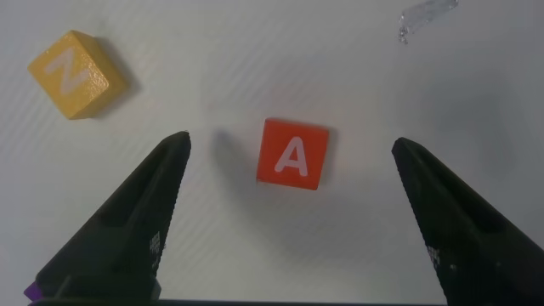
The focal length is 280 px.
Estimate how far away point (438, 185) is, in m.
0.092
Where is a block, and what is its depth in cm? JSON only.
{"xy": [78, 76], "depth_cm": 12.5}
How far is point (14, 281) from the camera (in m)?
0.167
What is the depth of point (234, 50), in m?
0.135
